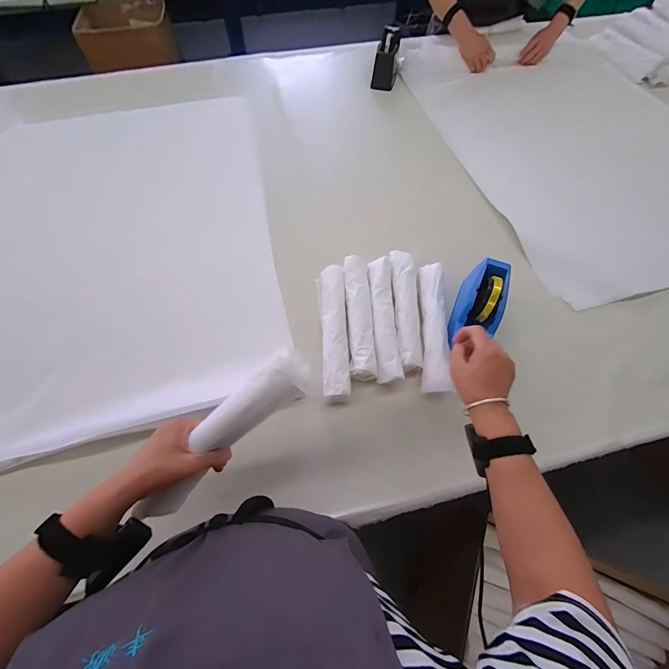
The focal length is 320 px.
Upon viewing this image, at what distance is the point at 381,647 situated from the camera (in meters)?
0.21

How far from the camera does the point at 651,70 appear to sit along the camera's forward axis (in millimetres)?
1043

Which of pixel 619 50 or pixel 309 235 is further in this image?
pixel 619 50

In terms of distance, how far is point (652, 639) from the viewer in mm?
910

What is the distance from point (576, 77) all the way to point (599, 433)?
1.20 m

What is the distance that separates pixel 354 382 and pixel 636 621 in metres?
1.21

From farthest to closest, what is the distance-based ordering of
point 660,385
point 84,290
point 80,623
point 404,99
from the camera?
point 404,99, point 84,290, point 660,385, point 80,623

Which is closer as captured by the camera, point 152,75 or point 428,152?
point 428,152

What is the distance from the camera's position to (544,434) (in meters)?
0.62

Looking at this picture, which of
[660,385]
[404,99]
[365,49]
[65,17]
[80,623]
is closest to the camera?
[80,623]

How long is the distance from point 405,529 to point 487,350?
68.0cm

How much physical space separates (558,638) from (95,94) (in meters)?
1.59

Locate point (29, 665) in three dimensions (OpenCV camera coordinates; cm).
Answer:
(-18.5, 20.0, 19.1)

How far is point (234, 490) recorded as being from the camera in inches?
22.89

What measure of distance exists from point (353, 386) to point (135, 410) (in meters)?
0.47

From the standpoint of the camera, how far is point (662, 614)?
89.3 centimetres

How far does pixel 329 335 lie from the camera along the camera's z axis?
1.942 feet

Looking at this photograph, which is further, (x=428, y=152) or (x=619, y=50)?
(x=619, y=50)

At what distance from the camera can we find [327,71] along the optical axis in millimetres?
1097

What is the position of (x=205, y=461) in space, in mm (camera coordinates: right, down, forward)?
(-162, 158, 395)

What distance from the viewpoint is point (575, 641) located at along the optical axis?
0.26m

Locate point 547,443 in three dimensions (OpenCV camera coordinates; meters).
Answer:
(0.405, 0.208, 0.600)

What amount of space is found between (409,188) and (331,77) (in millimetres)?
551
